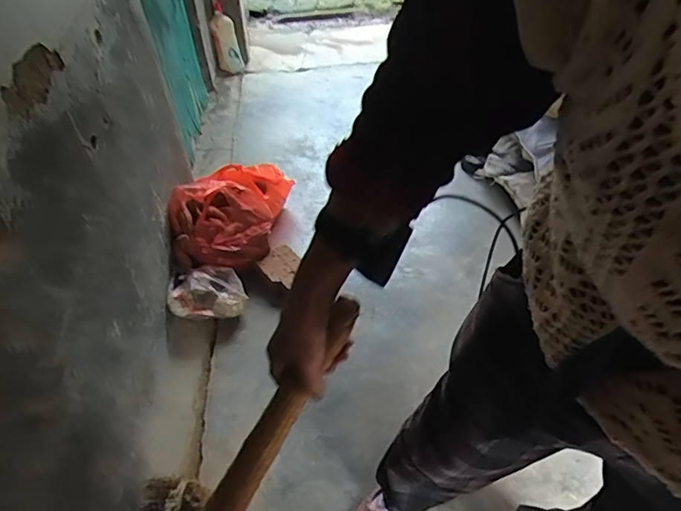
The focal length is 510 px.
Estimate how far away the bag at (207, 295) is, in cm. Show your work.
Endpoints: (166, 296), (248, 296)
Physical size ≈ 21.3 cm
Size in the image = 248 - 166 = 82 px
Depth = focal length · physical size / size in the image = 510 · 21.3 / 82 = 132.5 cm
